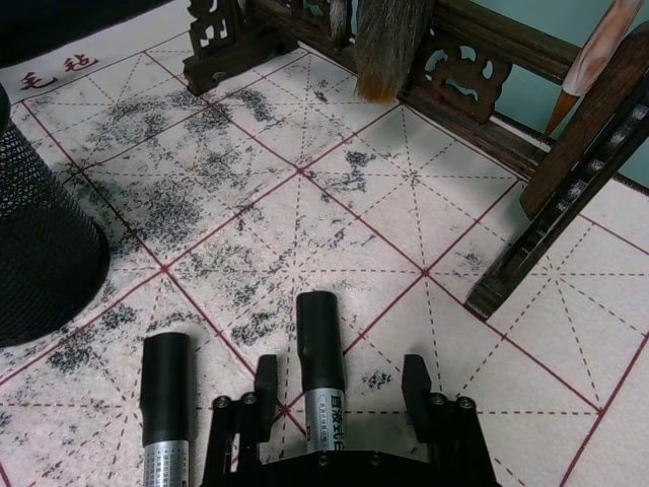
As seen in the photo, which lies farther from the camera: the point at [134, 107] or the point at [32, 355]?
the point at [134, 107]
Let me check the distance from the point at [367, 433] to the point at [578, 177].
0.134 metres
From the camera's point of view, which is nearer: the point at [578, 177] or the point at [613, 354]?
the point at [578, 177]
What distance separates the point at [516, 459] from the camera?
0.166 metres
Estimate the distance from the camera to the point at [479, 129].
0.191 metres
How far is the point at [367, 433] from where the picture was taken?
0.171 metres
